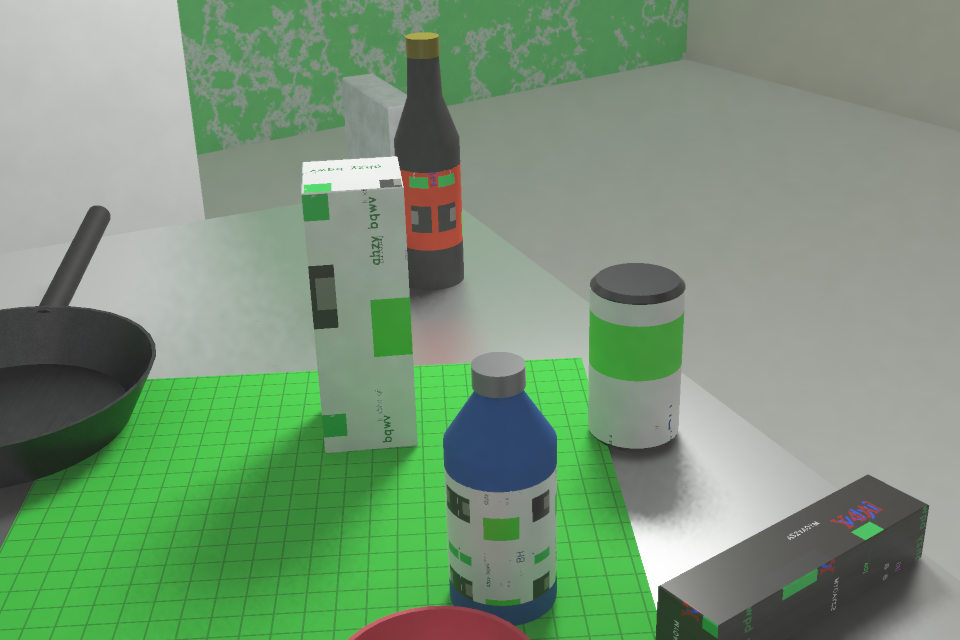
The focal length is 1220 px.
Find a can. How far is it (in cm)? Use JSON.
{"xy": [635, 355], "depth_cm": 83.7}
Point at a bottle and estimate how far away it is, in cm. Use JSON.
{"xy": [430, 171], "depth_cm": 109.6}
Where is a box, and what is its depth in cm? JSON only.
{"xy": [796, 567], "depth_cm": 68.3}
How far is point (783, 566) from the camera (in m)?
0.68
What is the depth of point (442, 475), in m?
0.85
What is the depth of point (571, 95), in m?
4.57
